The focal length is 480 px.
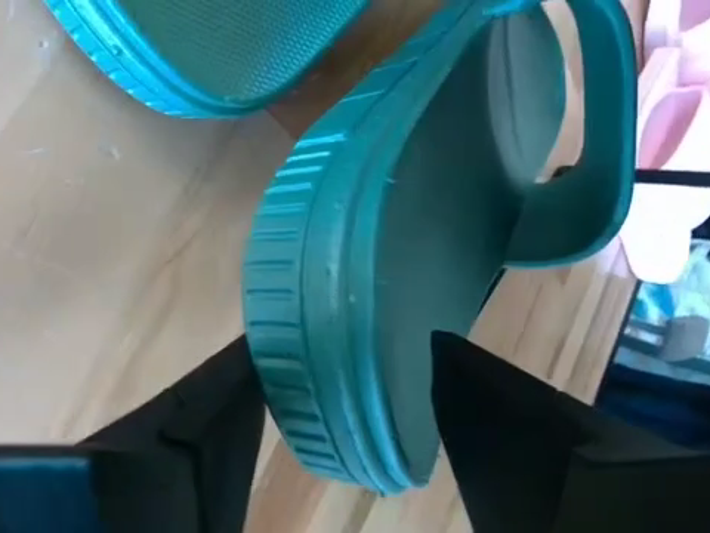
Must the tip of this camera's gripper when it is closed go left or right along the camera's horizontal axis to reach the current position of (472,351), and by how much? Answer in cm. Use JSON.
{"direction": "right", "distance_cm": 2.2}

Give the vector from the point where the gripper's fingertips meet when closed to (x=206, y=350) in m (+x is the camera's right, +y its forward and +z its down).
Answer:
(-0.050, 0.045, 0.007)

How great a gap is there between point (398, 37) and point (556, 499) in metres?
0.180

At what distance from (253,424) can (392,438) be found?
0.092ft

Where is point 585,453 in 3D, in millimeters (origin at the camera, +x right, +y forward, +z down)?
(28, 60, 23)

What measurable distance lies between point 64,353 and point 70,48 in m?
0.077

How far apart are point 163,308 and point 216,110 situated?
0.062 metres

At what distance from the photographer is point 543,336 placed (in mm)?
374

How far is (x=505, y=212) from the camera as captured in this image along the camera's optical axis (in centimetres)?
20.9

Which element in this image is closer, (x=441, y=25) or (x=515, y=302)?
(x=441, y=25)

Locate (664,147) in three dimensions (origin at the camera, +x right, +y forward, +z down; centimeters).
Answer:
(24.9, 40.6, -9.6)

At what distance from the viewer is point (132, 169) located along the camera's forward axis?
12.6 cm

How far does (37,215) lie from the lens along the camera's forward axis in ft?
0.364

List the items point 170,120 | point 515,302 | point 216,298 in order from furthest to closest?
point 515,302 → point 216,298 → point 170,120

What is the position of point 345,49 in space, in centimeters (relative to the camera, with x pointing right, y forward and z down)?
(-0.4, 17.6, -7.9)

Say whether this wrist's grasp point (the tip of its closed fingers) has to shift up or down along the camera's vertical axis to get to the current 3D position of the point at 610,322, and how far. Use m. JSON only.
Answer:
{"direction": "down", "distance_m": 0.036}

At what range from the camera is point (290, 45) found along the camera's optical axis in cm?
12.9

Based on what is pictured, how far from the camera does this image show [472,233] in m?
0.185

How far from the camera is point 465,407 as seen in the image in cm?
8.8

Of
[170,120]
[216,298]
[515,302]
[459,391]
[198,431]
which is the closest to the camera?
[198,431]

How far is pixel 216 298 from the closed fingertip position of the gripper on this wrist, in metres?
0.065

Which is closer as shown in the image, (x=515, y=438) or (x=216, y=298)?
(x=515, y=438)

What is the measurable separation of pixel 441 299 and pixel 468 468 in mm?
78

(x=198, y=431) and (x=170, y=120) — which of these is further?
(x=170, y=120)

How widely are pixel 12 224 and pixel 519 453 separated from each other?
11.8 centimetres

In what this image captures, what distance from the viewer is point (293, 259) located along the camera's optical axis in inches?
3.56

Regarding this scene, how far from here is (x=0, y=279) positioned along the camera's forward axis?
0.107m
